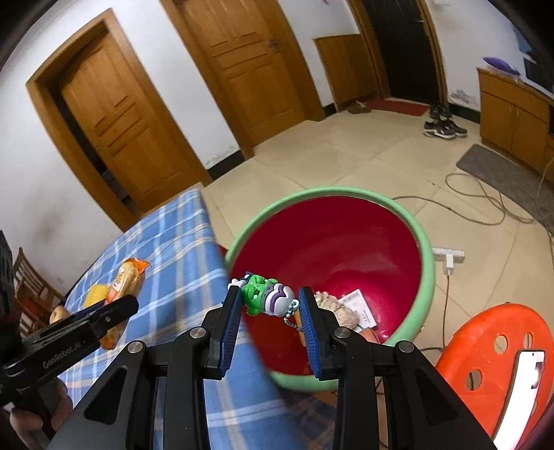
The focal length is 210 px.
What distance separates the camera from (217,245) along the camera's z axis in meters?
0.28

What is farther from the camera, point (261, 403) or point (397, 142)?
point (397, 142)

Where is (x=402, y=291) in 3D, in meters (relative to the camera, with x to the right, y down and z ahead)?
(0.199, 0.084, 0.277)

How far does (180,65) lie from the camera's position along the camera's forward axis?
1.15 m

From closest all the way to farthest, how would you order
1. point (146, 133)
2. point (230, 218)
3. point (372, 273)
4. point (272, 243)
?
point (272, 243), point (372, 273), point (230, 218), point (146, 133)

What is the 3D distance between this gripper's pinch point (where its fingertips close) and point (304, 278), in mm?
269

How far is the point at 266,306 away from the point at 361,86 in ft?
8.85

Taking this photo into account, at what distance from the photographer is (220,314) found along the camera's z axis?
0.294 ft

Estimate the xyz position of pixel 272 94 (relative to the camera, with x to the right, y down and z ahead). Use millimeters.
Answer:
(4, -1432, 1810)

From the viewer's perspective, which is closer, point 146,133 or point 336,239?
point 336,239

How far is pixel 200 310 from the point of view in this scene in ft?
0.67

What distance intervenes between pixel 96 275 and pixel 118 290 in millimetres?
361

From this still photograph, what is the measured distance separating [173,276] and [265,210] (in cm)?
15.5

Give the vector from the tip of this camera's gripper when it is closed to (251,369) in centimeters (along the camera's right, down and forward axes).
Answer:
(-1.7, 6.7, 1.5)

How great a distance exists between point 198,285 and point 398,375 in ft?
0.72

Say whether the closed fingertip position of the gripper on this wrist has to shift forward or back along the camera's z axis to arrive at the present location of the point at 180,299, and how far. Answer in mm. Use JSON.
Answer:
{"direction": "forward", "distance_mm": 96}

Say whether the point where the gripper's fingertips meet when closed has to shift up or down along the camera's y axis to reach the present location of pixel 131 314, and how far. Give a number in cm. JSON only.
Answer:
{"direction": "down", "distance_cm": 2.8}

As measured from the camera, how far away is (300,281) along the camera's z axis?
38.8cm

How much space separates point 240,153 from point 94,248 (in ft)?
5.58

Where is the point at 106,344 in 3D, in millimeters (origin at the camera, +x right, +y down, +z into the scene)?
(-144, 93, 127)

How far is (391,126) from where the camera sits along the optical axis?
4.631ft

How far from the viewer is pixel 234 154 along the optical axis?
1.79m

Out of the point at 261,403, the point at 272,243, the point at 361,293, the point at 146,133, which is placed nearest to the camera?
the point at 261,403

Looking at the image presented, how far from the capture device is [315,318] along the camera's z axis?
88 millimetres

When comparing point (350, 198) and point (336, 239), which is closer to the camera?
point (350, 198)

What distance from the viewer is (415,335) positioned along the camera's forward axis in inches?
4.71

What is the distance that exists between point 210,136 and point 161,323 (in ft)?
5.69
